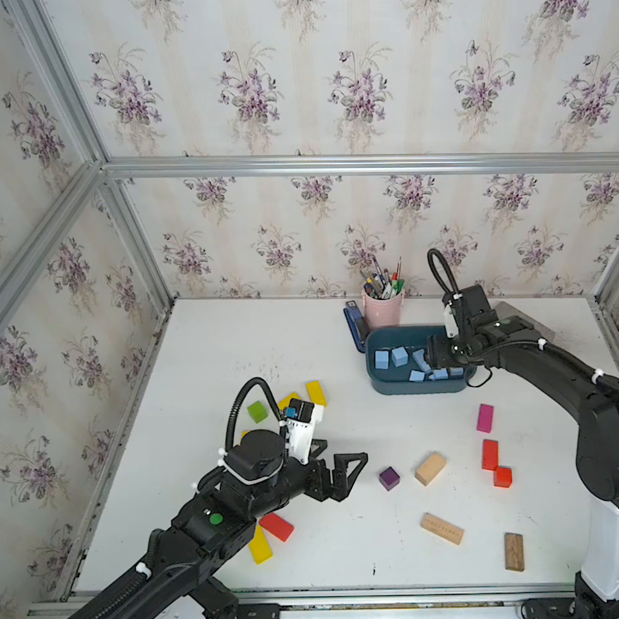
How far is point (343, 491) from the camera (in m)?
0.673
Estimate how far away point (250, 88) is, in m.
0.876
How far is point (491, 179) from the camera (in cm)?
103.1
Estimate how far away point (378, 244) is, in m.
1.155
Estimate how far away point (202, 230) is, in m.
1.103
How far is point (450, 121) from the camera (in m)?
0.935
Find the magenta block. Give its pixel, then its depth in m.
(485, 414), 1.002 m
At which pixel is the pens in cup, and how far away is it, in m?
(381, 286), 1.125 m
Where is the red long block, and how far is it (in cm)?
(489, 446), 95.9 cm
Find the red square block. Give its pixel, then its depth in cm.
(503, 476), 90.2 cm
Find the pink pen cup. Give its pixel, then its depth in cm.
(378, 313), 113.2 cm
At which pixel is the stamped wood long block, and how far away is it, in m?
(432, 523), 0.844 m
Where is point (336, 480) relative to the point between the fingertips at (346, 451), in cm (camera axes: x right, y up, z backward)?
-0.8, -1.8, 9.9
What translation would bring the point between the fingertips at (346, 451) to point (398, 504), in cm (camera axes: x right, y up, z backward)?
9.2, -12.8, -11.1
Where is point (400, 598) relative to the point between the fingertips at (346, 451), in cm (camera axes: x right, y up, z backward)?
9.0, -25.2, -1.4
